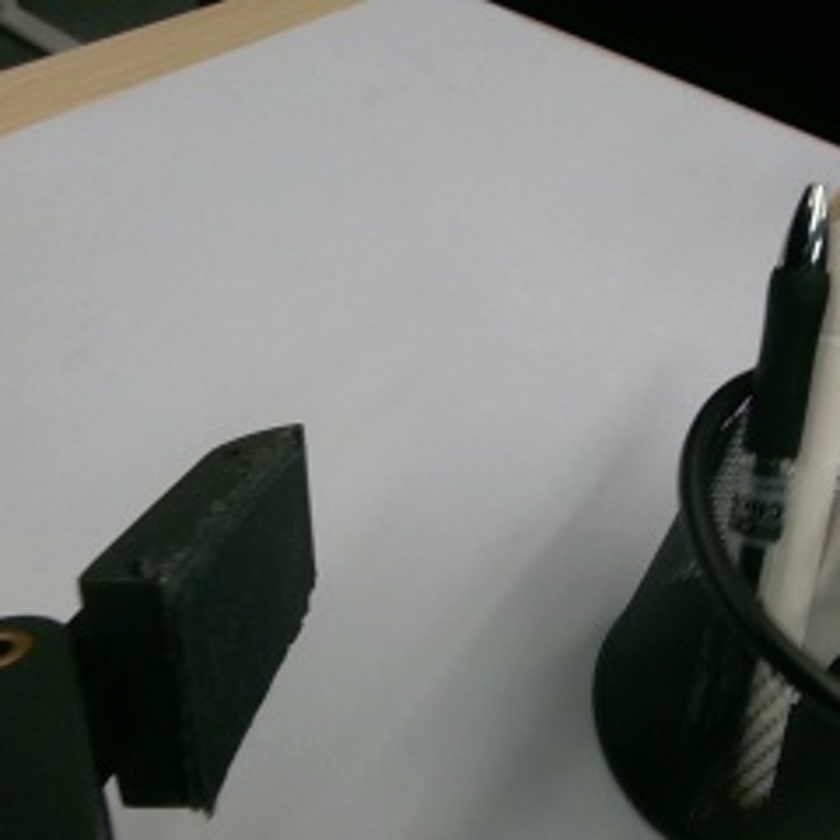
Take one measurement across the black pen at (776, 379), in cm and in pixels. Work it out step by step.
Physical size ≈ 1.1 cm
Opposite edges: (752, 375), (807, 385)
Apparent size = √((807 - 752)² + (385 - 375)²) = 56 px
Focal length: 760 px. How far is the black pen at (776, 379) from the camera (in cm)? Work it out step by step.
Distance = focal length · physical size / apparent size = 760 · 1.1 / 56 = 14.9 cm
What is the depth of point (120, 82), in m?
0.424
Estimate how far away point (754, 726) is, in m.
0.148
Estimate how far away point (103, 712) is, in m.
0.065
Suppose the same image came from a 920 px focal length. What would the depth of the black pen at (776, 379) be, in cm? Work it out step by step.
Distance = focal length · physical size / apparent size = 920 · 1.1 / 56 = 18.1 cm
